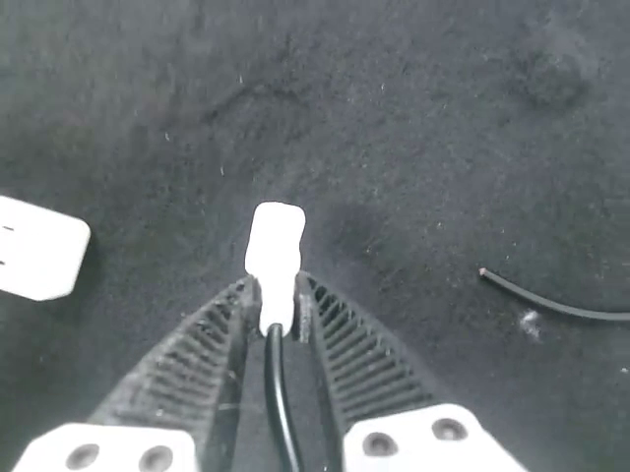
[request] Range to the spot at [522, 371]?
A. 10 centimetres
B. 18 centimetres
[reply] B
[request] Range to the spot at [179, 120]?
A. 18 centimetres
B. 8 centimetres
[reply] A
[request] Range to the spot at [296, 71]?
A. 13 centimetres
B. 18 centimetres
[reply] B
[request] Range to the spot at [230, 92]?
A. 18 centimetres
B. 3 centimetres
C. 10 centimetres
D. 6 centimetres
[reply] A
